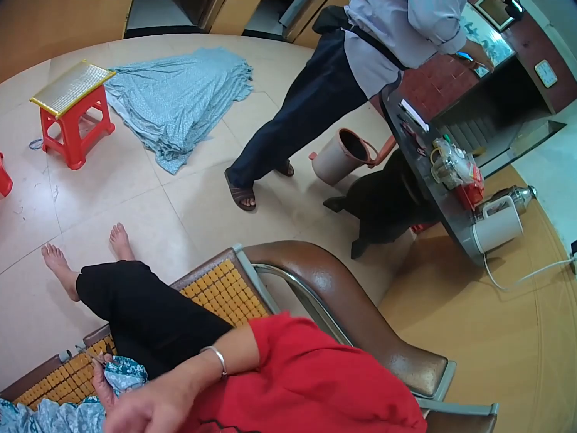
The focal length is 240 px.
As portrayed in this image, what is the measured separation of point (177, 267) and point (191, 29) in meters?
2.149

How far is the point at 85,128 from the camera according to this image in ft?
2.715

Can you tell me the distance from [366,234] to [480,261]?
74.5 cm

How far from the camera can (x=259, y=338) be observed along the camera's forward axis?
0.976ft

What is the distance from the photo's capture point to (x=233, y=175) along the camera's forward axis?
1.119 m

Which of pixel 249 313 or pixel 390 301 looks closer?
pixel 249 313

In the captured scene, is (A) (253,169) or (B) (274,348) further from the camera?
(A) (253,169)

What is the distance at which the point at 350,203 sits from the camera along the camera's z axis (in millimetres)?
1365

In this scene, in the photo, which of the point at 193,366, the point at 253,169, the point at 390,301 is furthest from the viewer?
the point at 390,301

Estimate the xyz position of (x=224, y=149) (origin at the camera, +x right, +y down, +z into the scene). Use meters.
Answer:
(-0.349, -0.367, 1.232)

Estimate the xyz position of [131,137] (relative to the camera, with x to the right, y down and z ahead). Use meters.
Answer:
(-0.795, -0.406, 0.962)

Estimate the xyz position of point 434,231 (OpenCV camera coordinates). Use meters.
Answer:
(1.394, 0.134, 1.944)

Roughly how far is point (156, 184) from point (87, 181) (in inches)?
13.85

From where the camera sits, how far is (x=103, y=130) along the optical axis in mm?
848

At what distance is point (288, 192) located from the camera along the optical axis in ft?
4.414

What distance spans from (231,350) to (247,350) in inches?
0.91

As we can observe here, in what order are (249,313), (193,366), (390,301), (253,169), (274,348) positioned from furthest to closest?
(390,301)
(253,169)
(249,313)
(274,348)
(193,366)

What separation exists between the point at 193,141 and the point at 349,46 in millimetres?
891

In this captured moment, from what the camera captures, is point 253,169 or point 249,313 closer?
point 249,313

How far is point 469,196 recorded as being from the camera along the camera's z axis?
829mm

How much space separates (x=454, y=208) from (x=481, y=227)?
0.551ft

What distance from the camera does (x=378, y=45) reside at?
517mm

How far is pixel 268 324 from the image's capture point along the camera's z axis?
31.8 cm
